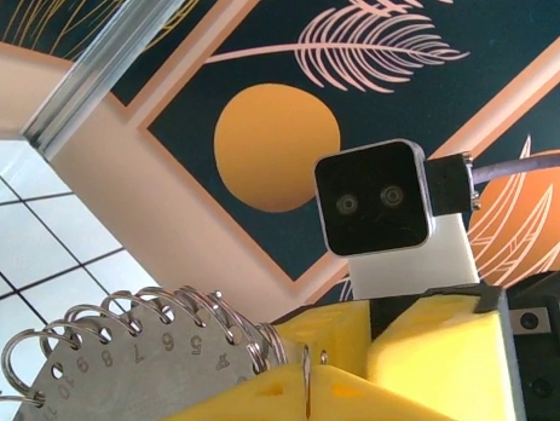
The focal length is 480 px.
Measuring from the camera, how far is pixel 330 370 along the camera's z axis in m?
0.086

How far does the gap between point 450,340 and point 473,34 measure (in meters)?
0.589

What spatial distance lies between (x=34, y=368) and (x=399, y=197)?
0.361 meters

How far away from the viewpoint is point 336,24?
62.9 centimetres

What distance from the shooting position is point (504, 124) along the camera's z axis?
23.77 inches

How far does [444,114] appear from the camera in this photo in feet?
2.026

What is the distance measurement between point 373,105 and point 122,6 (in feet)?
1.179

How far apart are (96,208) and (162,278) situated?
0.147 meters

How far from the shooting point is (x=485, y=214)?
2.050 feet

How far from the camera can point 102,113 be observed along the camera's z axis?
0.711 metres

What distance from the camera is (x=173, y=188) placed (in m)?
0.703

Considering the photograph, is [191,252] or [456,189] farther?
[191,252]

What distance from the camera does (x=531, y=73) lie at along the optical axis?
589 mm

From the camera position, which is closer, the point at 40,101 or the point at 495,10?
the point at 495,10

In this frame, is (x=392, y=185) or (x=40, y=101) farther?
(x=40, y=101)

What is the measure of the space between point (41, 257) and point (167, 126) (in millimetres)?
268

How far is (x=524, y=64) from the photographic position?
0.589m

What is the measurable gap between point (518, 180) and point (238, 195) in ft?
1.240

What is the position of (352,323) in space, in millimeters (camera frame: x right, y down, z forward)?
(21, 33, 139)

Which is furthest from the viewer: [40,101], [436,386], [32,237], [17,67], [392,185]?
[40,101]

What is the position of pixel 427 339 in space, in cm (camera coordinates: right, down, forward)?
(3.3, 2.9, 10.5)

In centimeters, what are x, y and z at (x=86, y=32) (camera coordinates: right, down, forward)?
(-25.2, -23.3, 63.3)

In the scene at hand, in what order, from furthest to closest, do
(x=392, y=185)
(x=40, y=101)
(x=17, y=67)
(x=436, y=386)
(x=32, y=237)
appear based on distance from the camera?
(x=40, y=101), (x=17, y=67), (x=32, y=237), (x=392, y=185), (x=436, y=386)
